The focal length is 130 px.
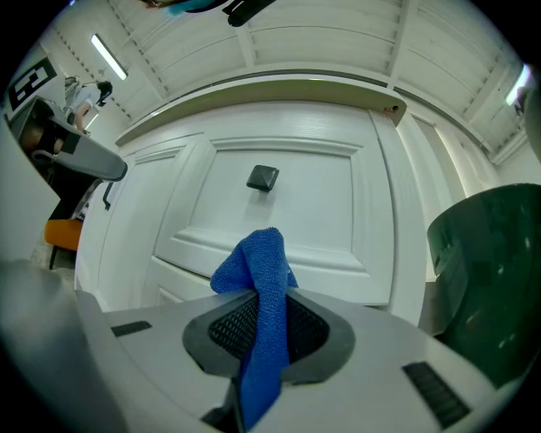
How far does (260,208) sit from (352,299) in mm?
133

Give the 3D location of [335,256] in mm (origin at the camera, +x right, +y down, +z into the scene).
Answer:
(63, 38, 115)

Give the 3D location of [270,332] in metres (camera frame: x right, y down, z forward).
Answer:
(-0.001, 0.088, 0.079)

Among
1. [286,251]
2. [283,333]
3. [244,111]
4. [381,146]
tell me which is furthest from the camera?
[244,111]

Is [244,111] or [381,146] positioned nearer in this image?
[381,146]

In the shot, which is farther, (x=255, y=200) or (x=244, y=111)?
(x=244, y=111)

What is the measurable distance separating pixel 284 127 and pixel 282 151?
0.05 metres

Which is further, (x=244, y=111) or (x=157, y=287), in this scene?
(x=244, y=111)

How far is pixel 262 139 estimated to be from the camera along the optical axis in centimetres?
17.4

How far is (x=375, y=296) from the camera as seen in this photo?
9.3 cm

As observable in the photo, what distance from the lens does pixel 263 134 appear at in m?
0.18

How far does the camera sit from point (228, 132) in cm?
19.4

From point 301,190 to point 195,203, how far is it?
5.38 inches

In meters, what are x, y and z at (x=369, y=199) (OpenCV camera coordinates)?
(0.112, -0.020, 0.126)

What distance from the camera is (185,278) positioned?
126 mm

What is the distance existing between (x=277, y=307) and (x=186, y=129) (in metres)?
0.36

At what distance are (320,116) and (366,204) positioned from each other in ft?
0.54

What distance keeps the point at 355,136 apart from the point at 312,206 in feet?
0.44

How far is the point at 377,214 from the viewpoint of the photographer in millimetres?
119

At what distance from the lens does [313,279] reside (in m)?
0.11

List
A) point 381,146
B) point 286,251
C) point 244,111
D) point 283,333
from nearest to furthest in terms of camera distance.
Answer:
point 283,333 < point 286,251 < point 381,146 < point 244,111

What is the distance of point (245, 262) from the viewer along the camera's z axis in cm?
10.0

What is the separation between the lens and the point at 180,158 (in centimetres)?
19.9
